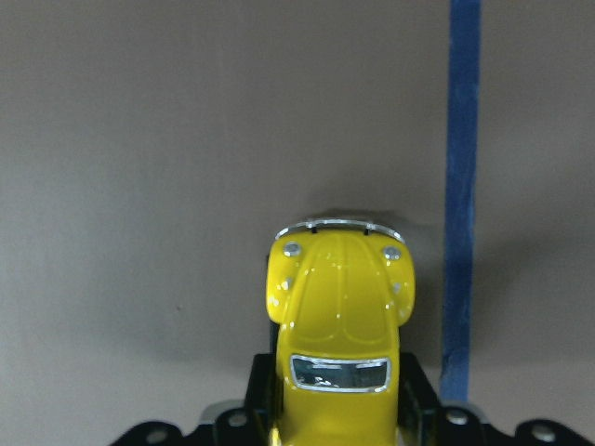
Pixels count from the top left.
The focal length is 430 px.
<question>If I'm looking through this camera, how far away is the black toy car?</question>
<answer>No black toy car in this image</answer>
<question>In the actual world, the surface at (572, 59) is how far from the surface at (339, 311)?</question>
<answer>~11.2 centimetres</answer>
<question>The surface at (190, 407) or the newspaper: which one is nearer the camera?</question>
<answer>Not in this picture</answer>
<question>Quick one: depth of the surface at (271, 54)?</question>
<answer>~14.3 centimetres</answer>
